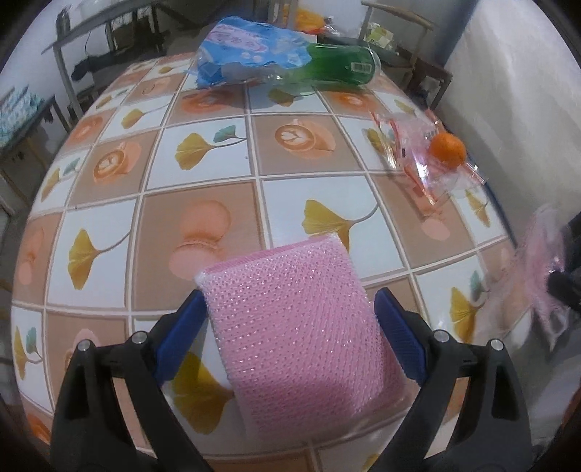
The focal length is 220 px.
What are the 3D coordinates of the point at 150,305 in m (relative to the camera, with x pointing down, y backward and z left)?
(0.046, -0.114, 0.089)

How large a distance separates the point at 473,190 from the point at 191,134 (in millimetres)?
333

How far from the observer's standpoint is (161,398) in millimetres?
41

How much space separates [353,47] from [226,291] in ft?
1.162

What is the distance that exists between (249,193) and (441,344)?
0.152 metres

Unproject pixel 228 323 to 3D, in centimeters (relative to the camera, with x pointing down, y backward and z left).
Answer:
(4.2, -9.4, 2.9)

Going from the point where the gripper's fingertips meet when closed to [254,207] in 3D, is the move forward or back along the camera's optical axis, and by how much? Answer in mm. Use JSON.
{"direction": "forward", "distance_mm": 28}

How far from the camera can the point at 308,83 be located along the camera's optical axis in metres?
0.277

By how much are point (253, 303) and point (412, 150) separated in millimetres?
193

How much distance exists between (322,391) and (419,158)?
210mm

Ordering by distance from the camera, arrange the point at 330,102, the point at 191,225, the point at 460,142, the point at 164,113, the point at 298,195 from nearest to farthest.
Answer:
the point at 191,225 < the point at 298,195 < the point at 460,142 < the point at 164,113 < the point at 330,102

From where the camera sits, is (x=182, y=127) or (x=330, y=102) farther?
(x=330, y=102)

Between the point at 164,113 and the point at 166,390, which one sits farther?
the point at 164,113

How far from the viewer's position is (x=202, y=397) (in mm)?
93

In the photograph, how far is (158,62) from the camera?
32.4 cm

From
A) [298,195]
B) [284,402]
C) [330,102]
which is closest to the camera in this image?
[284,402]

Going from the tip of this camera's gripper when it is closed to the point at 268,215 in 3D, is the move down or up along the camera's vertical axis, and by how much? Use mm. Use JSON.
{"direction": "up", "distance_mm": 46}

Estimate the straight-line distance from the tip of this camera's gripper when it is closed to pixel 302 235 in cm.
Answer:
4.0

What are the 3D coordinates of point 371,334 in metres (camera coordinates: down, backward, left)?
(0.050, -0.095, -0.039)

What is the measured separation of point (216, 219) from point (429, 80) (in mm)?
1491

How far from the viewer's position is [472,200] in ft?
0.646

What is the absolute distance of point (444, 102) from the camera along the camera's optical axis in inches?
46.53

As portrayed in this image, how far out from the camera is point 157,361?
58mm

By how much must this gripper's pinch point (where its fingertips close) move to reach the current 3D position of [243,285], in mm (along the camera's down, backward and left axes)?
(-9, 25, 23)

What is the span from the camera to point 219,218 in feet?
0.493

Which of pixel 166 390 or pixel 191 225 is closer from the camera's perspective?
pixel 166 390

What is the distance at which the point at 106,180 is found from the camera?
0.504 feet
